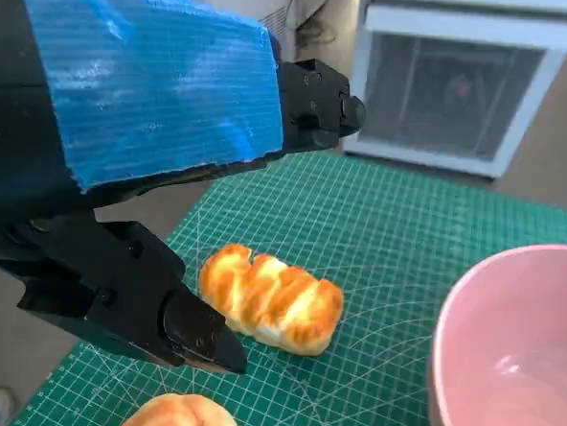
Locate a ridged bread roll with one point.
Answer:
[271, 298]

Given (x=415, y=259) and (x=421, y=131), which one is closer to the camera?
(x=415, y=259)

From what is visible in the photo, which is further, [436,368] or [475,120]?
[475,120]

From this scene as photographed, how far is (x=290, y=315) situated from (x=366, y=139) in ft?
4.331

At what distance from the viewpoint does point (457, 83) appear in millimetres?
1220

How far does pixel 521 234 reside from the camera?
364 mm

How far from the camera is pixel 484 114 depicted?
125.4cm

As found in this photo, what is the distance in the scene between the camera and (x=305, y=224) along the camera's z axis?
0.373 m

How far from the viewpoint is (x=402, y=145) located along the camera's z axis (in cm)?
144.2

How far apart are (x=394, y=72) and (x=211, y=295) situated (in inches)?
47.48

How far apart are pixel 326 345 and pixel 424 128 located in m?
1.273

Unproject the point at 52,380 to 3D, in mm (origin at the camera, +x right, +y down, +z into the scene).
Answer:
(-165, 119, 263)

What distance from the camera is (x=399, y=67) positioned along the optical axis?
1.254 metres

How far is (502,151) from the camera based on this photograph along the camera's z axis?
129.9 centimetres

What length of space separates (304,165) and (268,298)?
0.211 metres

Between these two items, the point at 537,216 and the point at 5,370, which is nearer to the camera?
the point at 537,216

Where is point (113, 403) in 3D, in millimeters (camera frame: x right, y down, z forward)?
(-117, 131, 253)

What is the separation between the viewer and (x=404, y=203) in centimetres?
39.5
